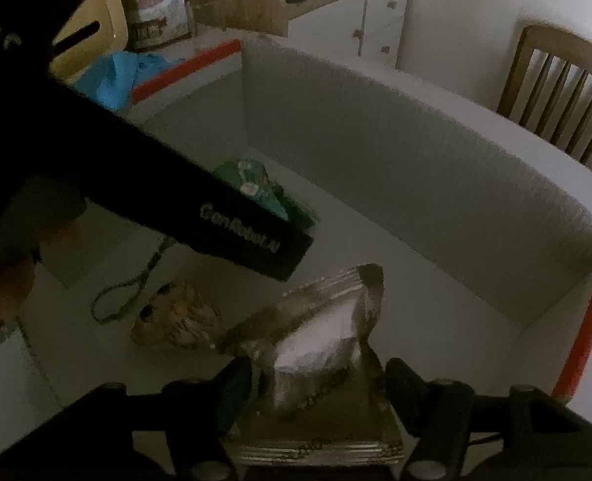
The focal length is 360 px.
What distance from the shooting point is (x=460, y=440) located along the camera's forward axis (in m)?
0.059

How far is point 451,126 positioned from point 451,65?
3.077 ft

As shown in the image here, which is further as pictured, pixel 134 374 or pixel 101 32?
pixel 101 32

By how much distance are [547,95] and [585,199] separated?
2.174ft

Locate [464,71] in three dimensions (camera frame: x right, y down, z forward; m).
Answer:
(0.471, -0.502, 0.896)

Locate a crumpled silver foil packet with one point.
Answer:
[322, 353]

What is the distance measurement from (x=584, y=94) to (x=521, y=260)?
86.9 centimetres

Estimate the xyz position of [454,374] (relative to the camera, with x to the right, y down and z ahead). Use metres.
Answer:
(0.095, 0.079, 0.196)

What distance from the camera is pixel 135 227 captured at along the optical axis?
26.5 centimetres

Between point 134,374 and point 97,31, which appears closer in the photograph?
point 134,374

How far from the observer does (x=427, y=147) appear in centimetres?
19.2

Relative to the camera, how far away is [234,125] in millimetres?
284

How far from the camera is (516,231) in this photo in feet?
0.570

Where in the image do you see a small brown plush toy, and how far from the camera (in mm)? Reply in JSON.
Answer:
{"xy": [175, 318], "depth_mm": 192}

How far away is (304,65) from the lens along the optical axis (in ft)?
0.724

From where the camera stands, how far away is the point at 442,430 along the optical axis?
63 mm

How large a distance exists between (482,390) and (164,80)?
0.278 metres

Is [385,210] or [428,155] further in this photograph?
[385,210]

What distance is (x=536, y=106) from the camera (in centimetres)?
77.0
